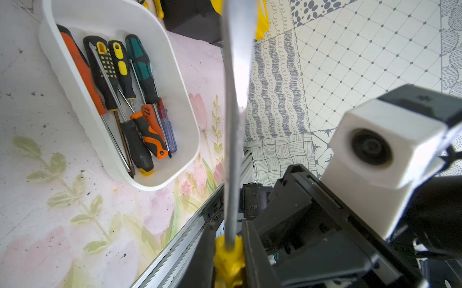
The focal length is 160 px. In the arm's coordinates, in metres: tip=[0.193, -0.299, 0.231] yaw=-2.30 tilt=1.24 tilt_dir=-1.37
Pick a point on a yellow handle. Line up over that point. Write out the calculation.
Yellow handle: pixel (228, 257)
Spot straight below the gripper: (72, 221)
Error right in the picture ≈ -0.024 m (as if seen from straight overhead; perspective puts the point's pixel right of the landing spot)
Error up in the picture ≈ -0.006 m
Picture right, in the arm's axes = (cos(yaw), sin(yaw)) = (cos(-2.30), sin(-2.30)) = (-0.666, -0.746)
Picture up, in the arm's axes = (-sin(yaw), cos(yaw)) = (0.746, -0.666)
Move = error right · picture right + error up · picture up = -0.024 · (-0.666, -0.746) + (-0.006) · (0.746, -0.666) = (0.012, 0.022) m
New position = tip + move = (0.193, -0.299) + (0.012, 0.022) = (0.205, -0.277) m
Length of the move = √(0.012² + 0.022²) = 0.025 m
Lined up already (within 0.02 m)? 0.025 ≥ 0.02, so no
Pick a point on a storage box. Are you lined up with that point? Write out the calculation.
Storage box: pixel (179, 82)
Spot straight below the gripper: (72, 221)
Error right in the picture ≈ 0.070 m
Error up in the picture ≈ 0.219 m
Picture right, in the arm's axes = (cos(yaw), sin(yaw)) = (cos(-2.30), sin(-2.30)) = (-0.666, -0.746)
Picture up, in the arm's axes = (-sin(yaw), cos(yaw)) = (0.746, -0.666)
Move = error right · picture right + error up · picture up = 0.070 · (-0.666, -0.746) + 0.219 · (0.746, -0.666) = (0.117, -0.198) m
New position = tip + move = (0.193, -0.299) + (0.117, -0.198) = (0.310, -0.497) m
Length of the move = √(0.117² + (-0.198)²) = 0.230 m
Lined up (within 0.02 m)? 0.230 ≥ 0.02, so no
